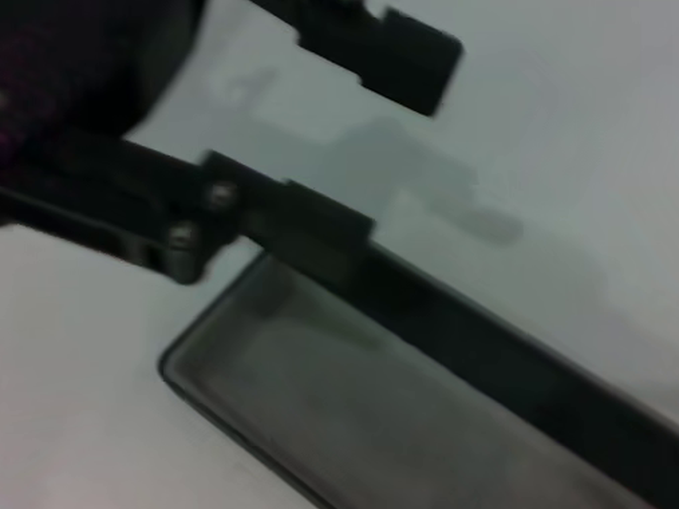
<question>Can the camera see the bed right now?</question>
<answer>no</answer>
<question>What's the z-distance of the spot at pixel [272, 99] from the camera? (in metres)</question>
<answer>0.337</answer>
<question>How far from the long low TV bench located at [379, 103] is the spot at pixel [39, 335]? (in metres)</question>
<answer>no long low TV bench visible</answer>
